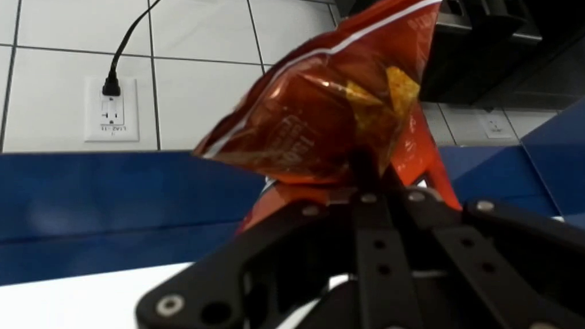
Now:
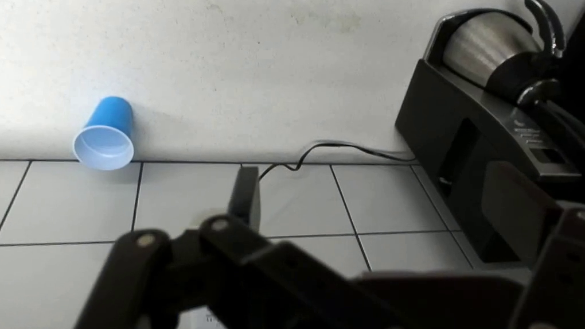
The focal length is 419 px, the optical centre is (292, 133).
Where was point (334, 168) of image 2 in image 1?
out of view
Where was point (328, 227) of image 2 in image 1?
[236, 55]
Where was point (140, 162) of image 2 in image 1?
out of view
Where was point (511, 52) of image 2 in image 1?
out of view
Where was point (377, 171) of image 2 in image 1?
[293, 5]
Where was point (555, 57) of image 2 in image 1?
out of view
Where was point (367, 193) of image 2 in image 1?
[279, 26]
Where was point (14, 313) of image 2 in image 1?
out of view
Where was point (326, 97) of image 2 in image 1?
out of view
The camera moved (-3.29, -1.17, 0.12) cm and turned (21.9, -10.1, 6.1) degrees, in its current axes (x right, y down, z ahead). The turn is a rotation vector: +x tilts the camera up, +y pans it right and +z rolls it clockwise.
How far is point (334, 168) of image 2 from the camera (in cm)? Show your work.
Match in image 1: out of view, so can't triangulate
Estimated depth ~ 95.4 cm
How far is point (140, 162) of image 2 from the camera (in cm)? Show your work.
Match in image 1: out of view, so can't triangulate
Estimated depth ~ 86.1 cm
